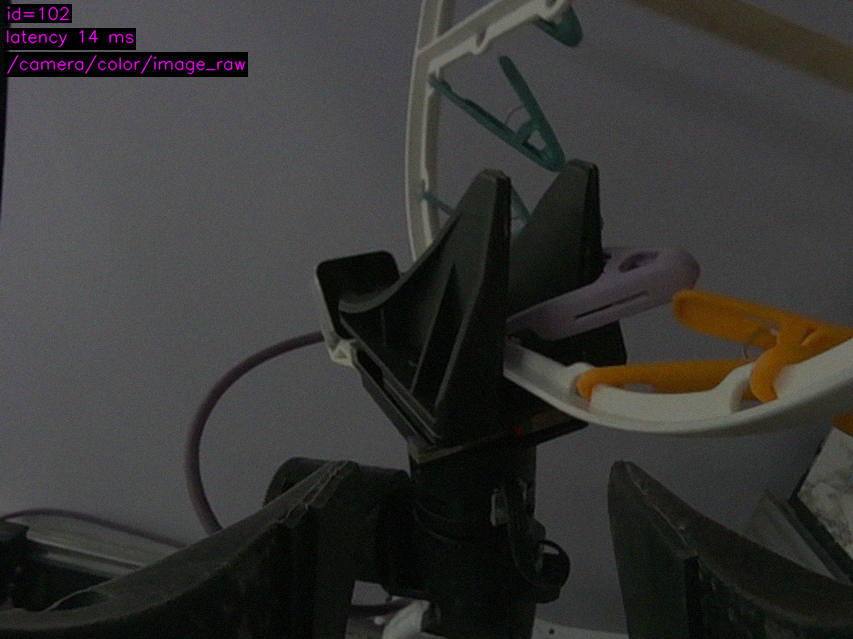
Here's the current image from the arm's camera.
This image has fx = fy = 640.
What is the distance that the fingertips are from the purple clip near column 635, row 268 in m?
0.087
